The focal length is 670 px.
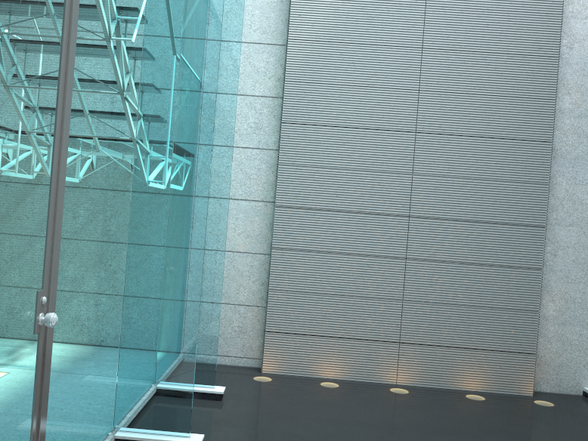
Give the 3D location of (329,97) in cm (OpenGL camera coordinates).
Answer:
(26, 91, -495)

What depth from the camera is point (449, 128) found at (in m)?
4.94

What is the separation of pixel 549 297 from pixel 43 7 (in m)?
4.30

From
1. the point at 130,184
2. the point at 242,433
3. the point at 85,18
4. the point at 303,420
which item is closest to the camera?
the point at 85,18

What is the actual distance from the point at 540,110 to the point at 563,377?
2011 millimetres

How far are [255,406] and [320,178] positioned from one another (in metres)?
1.74

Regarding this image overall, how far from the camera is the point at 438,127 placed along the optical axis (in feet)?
16.2

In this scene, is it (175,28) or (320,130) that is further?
(320,130)

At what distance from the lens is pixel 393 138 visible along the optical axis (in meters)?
4.95

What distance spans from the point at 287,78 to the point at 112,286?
2.47 metres

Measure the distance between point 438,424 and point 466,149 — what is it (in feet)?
6.59

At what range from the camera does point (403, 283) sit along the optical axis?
16.4ft

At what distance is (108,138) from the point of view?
2.80 m

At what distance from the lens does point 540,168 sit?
4.93 meters

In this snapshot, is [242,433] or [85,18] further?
[242,433]

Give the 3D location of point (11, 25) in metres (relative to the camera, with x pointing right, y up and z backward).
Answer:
(-0.78, 0.54, -1.82)

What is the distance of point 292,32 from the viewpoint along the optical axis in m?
4.95

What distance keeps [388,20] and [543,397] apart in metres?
2.99

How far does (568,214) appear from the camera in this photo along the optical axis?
513cm

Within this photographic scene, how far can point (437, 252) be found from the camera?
4.95 m

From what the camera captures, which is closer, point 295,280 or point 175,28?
point 175,28

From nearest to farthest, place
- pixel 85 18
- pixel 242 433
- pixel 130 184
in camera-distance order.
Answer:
pixel 85 18 < pixel 130 184 < pixel 242 433

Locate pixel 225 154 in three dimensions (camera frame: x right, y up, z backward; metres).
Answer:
(-0.43, 0.41, -4.19)
